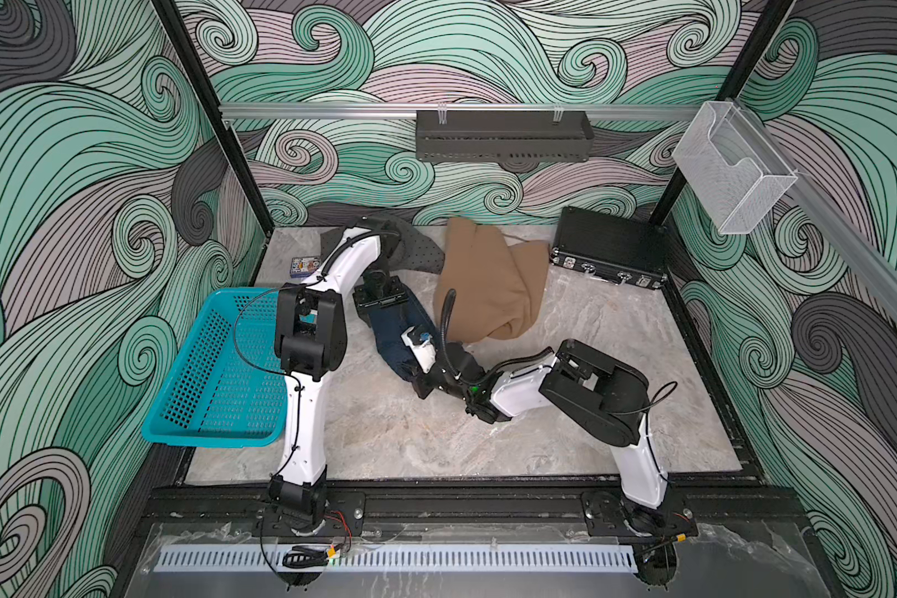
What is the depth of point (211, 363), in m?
0.923
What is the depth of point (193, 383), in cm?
86.7
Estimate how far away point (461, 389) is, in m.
0.736
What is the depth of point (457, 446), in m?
0.832
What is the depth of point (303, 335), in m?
0.600
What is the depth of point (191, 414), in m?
0.857
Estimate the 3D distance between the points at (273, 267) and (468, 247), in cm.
55.7
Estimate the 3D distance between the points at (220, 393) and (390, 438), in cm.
40.4
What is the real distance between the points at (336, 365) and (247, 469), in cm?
39.7
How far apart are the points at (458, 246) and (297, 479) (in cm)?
70.8
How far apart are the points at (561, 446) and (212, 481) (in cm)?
70.1
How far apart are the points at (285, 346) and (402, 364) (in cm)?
32.5
